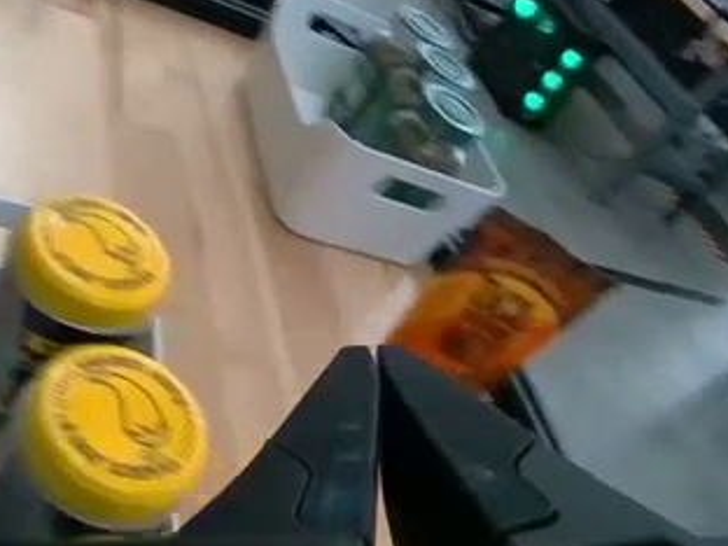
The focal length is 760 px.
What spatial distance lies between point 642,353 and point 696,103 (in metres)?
1.369

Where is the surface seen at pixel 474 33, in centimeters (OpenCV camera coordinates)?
(58.7, -128.8, 413.4)

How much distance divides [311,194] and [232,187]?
2.19 inches

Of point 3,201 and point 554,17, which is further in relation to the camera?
point 554,17

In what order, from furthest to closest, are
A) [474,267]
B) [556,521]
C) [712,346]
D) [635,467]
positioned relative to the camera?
[712,346] → [635,467] → [474,267] → [556,521]

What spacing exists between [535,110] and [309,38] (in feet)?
10.640

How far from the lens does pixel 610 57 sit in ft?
12.678

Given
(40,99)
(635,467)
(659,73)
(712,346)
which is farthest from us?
(659,73)

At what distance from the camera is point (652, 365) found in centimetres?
265.4

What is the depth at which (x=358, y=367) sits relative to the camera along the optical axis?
0.323ft

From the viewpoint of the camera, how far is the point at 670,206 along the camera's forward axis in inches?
157.89

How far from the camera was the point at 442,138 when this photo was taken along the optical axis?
465mm

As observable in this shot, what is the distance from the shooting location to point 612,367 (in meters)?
2.480

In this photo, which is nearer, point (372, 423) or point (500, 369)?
point (372, 423)

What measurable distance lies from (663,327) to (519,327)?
2.704m

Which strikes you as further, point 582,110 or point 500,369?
point 582,110

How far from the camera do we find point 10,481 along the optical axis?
0.604 ft

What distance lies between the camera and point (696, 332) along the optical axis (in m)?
3.069

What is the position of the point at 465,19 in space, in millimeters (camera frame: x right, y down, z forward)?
(550, -1396, 4227)

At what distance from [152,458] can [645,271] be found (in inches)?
127.16

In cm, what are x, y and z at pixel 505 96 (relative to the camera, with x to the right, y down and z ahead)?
(67.3, -85.2, 373.2)

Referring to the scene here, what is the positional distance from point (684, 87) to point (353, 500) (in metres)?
3.836

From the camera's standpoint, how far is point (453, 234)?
1.819 ft
